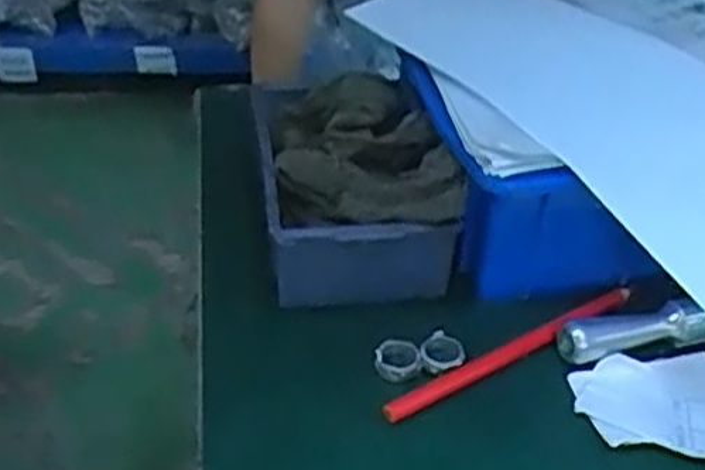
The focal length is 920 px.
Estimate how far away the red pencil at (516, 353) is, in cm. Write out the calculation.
Edges: (383, 416), (630, 290)
Real size parallel to the image plane ≈ 13.6 cm
Apparent size = √((630 − 383)² + (416 − 290)²) = 277 px
Distance = focal length × real size ÷ apparent size = 920 × 13.6 ÷ 277 = 45.2 cm
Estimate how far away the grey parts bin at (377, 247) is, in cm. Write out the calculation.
Edges: (295, 90), (295, 307)
Real size parallel to the image plane ≈ 11.7 cm
Apparent size = 307 − 90 = 217 px
Distance = focal length × real size ÷ apparent size = 920 × 11.7 ÷ 217 = 49.6 cm
